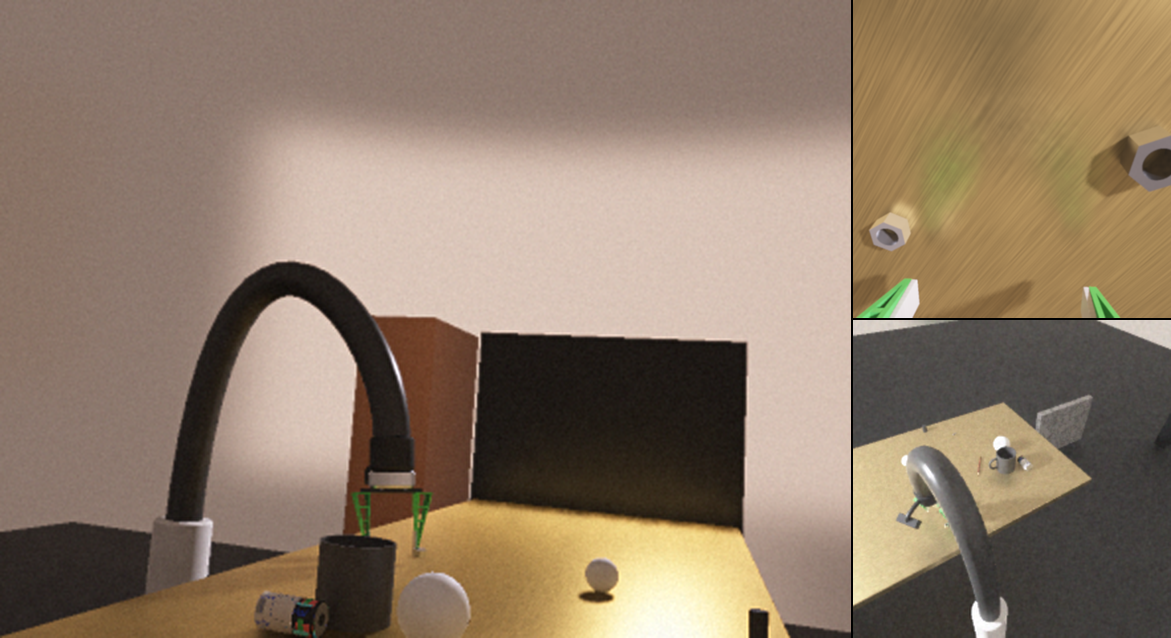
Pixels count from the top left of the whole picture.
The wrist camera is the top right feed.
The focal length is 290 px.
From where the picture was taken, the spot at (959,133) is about 10.5 centimeters away.
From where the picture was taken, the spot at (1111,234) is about 12.3 centimeters away.
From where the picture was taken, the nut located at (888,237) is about 12.3 centimeters away.
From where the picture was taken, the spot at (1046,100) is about 9.9 centimeters away.
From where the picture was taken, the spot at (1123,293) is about 13.9 centimeters away.
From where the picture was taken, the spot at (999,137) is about 10.5 centimeters away.
